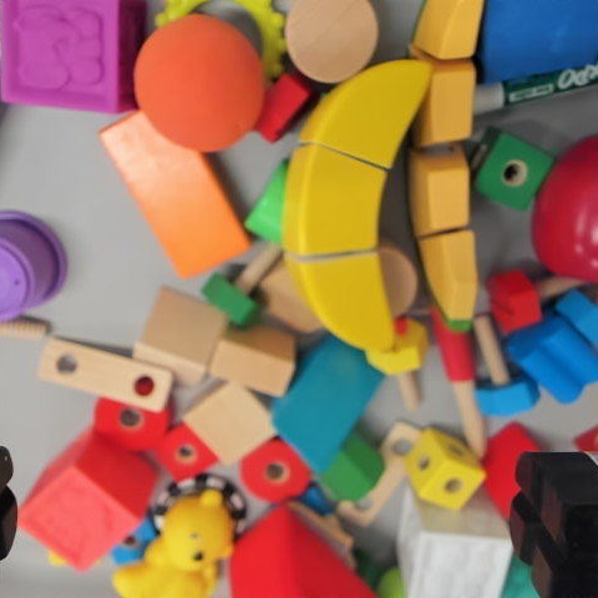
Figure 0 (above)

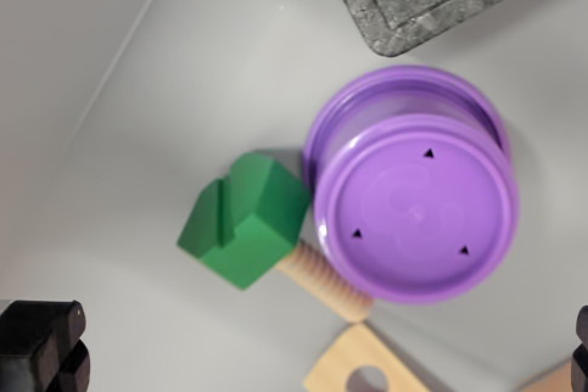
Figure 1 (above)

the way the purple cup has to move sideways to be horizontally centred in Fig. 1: left.
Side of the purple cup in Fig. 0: left.
